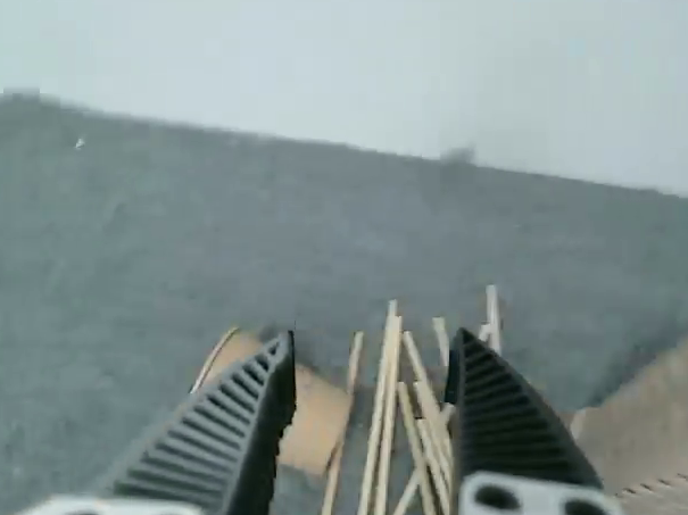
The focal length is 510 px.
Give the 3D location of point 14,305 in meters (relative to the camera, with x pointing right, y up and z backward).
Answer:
(-0.239, -0.035, -0.375)

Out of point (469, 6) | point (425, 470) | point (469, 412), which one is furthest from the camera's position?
point (469, 6)

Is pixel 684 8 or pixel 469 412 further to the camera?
pixel 684 8

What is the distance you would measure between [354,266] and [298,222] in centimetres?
5.9

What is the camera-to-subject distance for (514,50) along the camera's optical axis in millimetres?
433

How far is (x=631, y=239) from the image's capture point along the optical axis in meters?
0.393

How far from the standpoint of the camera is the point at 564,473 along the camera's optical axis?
0.081 m

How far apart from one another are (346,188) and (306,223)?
0.152 feet

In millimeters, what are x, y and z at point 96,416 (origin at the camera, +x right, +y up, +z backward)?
(-160, -103, -335)

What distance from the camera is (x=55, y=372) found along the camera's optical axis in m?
0.350

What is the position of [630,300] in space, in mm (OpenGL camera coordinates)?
(205, -31, -367)

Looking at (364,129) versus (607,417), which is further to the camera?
(364,129)

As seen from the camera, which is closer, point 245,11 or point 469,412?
point 469,412

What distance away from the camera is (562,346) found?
0.351 metres

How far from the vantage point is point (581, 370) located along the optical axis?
1.124 ft

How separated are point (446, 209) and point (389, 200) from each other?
46mm

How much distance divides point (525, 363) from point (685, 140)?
0.280m

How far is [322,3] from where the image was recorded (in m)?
0.436

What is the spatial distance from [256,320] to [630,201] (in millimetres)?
308

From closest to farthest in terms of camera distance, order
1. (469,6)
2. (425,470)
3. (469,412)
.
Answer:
1. (469,412)
2. (425,470)
3. (469,6)

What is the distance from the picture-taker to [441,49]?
44.6 cm

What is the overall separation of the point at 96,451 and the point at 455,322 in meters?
0.249

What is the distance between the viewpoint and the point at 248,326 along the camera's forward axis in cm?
36.5
